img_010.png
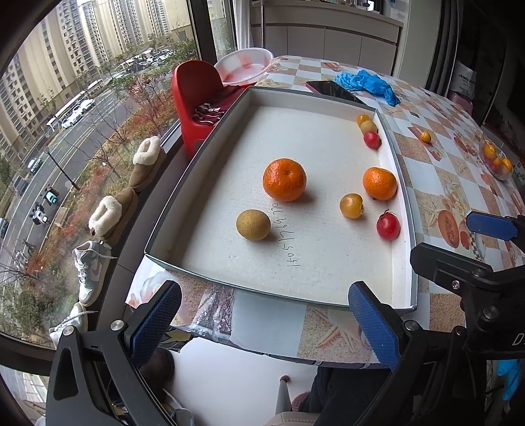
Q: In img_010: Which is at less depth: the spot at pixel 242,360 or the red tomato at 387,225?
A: the red tomato at 387,225
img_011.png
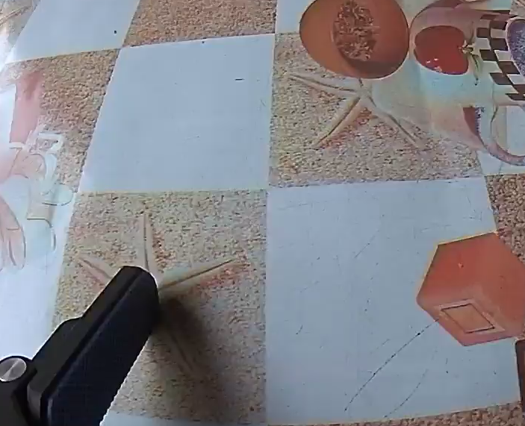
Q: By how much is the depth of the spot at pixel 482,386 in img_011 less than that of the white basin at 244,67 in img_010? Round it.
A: 0.95 metres
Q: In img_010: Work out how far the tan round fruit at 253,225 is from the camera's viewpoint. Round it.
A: 0.15 metres
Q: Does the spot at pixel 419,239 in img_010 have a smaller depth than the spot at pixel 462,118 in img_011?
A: no
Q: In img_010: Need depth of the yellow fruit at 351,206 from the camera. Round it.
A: 0.17 metres
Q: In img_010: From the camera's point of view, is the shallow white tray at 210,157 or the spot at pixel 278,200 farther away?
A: the shallow white tray at 210,157
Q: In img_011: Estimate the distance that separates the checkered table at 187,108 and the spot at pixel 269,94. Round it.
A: 0.03 metres
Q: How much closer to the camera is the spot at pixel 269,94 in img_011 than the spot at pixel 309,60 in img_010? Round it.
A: 0.33 metres
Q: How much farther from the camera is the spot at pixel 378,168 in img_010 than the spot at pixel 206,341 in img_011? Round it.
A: 0.06 metres
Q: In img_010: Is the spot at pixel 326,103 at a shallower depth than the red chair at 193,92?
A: yes
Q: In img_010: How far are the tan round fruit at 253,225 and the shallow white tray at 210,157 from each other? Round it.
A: 0.11 metres
